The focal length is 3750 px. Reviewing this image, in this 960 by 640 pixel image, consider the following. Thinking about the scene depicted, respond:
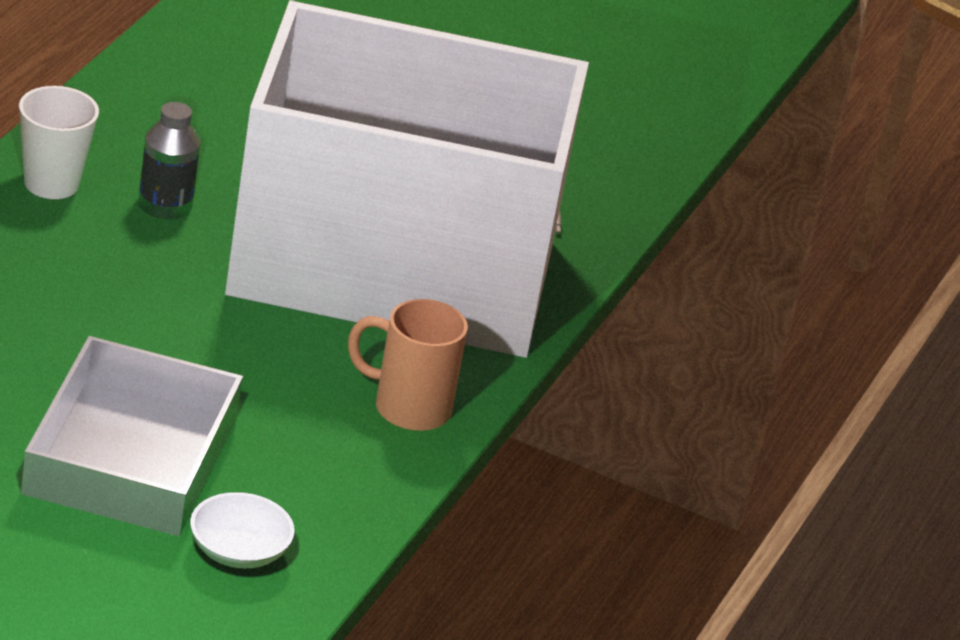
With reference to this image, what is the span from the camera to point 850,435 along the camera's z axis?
10.949 ft

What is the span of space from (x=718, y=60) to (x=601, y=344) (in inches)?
26.52

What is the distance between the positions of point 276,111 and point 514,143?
0.307 meters

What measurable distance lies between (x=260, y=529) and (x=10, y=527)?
22.3 cm

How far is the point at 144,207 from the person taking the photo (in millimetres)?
3744

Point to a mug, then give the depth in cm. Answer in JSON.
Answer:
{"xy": [416, 362], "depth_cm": 348.3}

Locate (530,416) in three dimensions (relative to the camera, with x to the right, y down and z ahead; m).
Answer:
(0.065, 0.124, 4.832)

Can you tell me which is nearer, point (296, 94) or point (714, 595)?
point (296, 94)

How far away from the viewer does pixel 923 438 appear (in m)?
3.681

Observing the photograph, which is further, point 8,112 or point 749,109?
point 8,112

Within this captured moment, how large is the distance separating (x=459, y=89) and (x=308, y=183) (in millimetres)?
223

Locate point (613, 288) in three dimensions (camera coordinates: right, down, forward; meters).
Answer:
(0.134, -0.032, 3.762)

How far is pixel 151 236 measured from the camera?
3.715 metres

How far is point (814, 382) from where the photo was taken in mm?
5060

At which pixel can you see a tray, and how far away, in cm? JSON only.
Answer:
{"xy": [132, 436], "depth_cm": 345.3}

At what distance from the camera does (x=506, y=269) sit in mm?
3591

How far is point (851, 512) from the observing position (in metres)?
3.444

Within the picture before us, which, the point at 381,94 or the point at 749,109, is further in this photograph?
the point at 749,109

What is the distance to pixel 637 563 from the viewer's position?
15.406ft
